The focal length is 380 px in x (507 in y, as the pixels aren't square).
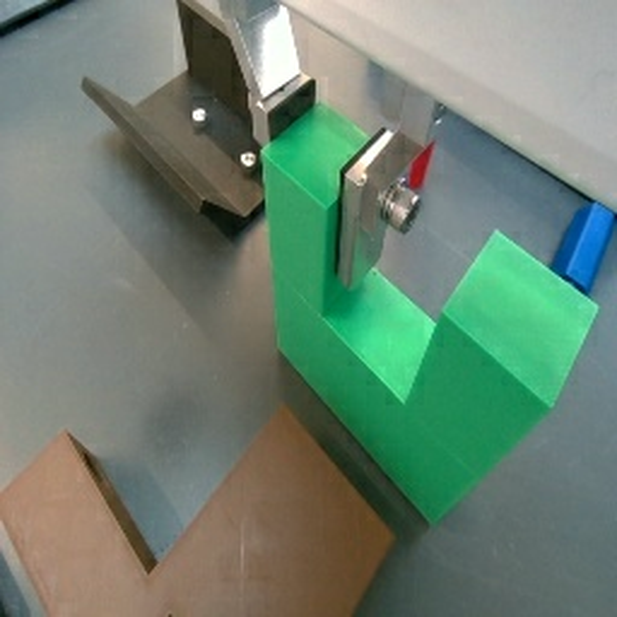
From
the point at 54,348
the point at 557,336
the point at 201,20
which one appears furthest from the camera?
the point at 201,20

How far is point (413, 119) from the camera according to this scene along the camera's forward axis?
0.106 meters

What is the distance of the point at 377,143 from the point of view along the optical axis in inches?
4.61

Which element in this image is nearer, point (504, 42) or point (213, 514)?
point (504, 42)

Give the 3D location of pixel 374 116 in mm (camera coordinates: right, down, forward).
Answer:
(56, -110, 287)

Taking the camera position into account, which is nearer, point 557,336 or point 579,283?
point 557,336

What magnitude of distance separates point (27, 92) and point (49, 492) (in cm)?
25.8

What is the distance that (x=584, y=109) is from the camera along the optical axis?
0.057 metres

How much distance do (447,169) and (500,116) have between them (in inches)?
8.51

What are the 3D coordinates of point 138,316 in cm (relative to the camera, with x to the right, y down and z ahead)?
(-9.2, 0.4, 21.2)

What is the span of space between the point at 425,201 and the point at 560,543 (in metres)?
0.163

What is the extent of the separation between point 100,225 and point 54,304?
47 millimetres

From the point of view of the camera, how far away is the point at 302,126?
133mm

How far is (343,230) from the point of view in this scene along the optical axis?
126 mm

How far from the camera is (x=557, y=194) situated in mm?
260

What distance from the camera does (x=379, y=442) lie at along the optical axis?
0.563 feet

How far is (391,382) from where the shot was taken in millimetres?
143

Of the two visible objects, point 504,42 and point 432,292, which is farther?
point 432,292

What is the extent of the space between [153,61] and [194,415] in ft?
0.782

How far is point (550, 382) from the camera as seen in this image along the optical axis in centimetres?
9.1

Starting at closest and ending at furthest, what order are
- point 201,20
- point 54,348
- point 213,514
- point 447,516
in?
1. point 213,514
2. point 447,516
3. point 54,348
4. point 201,20

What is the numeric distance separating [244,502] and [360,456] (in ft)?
0.209

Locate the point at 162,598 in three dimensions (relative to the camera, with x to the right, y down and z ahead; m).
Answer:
(-0.049, 0.077, 0.132)
